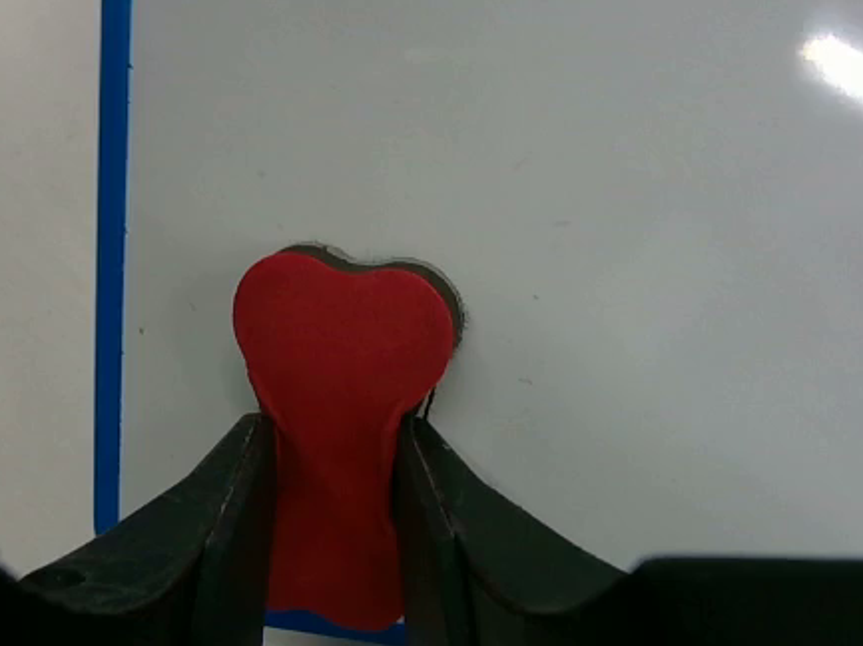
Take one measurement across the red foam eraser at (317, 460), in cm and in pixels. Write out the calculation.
Actual size: about 6.4 cm
Opposite edges: (287, 609), (356, 267)
Size in pixels = sqrt((356 - 287)^2 + (609 - 267)^2) = 349 px
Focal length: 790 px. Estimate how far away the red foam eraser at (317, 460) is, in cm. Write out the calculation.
Depth = focal length * actual size / size in pixels = 790 * 6.4 / 349 = 14.5 cm
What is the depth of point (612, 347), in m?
0.150
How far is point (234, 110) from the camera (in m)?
0.147
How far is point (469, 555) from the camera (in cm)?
8.1
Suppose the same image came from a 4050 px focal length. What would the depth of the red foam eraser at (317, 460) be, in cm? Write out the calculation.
Depth = focal length * actual size / size in pixels = 4050 * 6.4 / 349 = 74.3 cm
